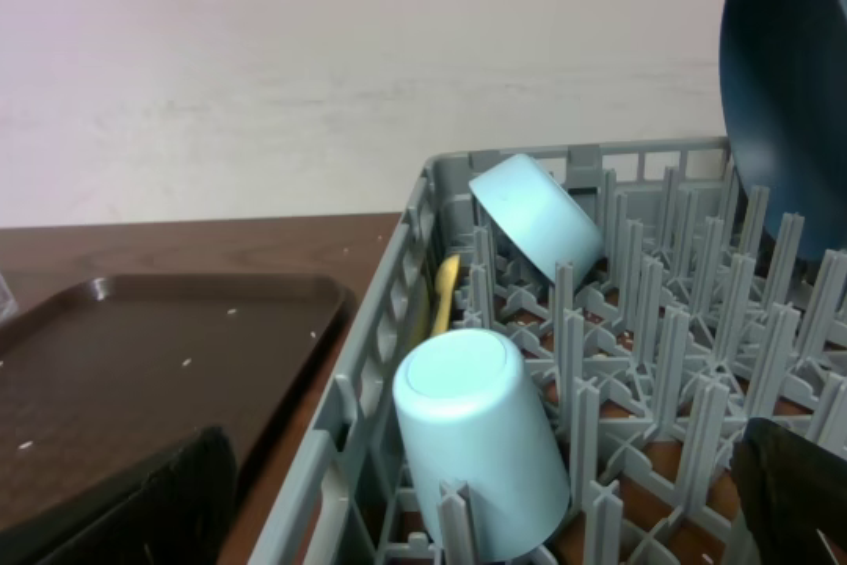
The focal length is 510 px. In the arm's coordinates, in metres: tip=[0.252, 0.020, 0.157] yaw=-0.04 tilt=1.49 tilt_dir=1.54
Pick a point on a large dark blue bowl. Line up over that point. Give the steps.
Large dark blue bowl: pixel (830, 61)
Going straight down, the gripper lands: below the image
Gap right in the image ≈ 0.235 m
Gap up in the image ≈ 0.296 m
Image right, in the arm's axes = (cos(yaw), sin(yaw)) = (cos(-0.04), sin(-0.04)) = (0.999, -0.040)
Image up, in the arm's axes = (-sin(yaw), cos(yaw)) = (0.040, 0.999)
Move = gap right × image right + gap up × image up = 0.235 × (0.999, -0.040) + 0.296 × (0.040, 0.999) = (0.247, 0.286) m
Goal = tip + move = (0.252, 0.020) + (0.247, 0.286) = (0.499, 0.306) m
Length of the move = √(0.247² + 0.286²) = 0.378 m
Already lined up (within 0.02 m)? 0.378 ≥ 0.02, so no
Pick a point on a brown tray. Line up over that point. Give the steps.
Brown tray: pixel (146, 358)
Going straight down, the gripper lands: below the image
Gap right in the image ≈ -0.284 m
Gap up in the image ≈ 0.258 m
Image right, in the arm's axes = (cos(yaw), sin(yaw)) = (cos(-0.04), sin(-0.04)) = (0.999, -0.040)
Image up, in the arm's axes = (-sin(yaw), cos(yaw)) = (0.040, 0.999)
Move = gap right × image right + gap up × image up = -0.284 × (0.999, -0.040) + 0.258 × (0.040, 0.999) = (-0.273, 0.269) m
Goal = tip + move = (0.252, 0.020) + (-0.273, 0.269) = (-0.021, 0.289) m
Length of the move = √((-0.273)² + 0.269²) = 0.383 m
Already lined up (within 0.02 m)? 0.383 ≥ 0.02, so no
